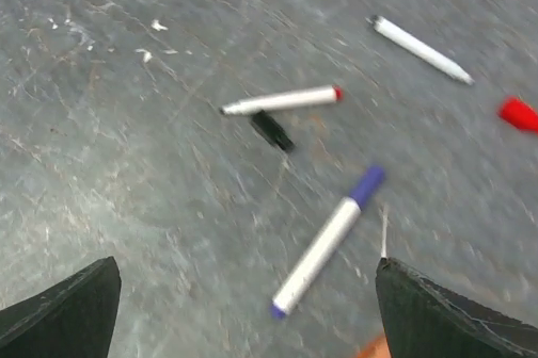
Prompt: Moving a pointer leftward across the image, is the thin white-barrelled pen at (382, 25) reached after the small red pen cap at (517, 113)?
Response: yes

Prompt: Should someone push the small red pen cap at (517, 113) rightward, as the camera sees it, to bring it within the gripper's reach?
Response: no

Prompt: Would shoving the thin white-barrelled pen at (382, 25) leftward bring it closer to the middle of the picture?
Response: yes

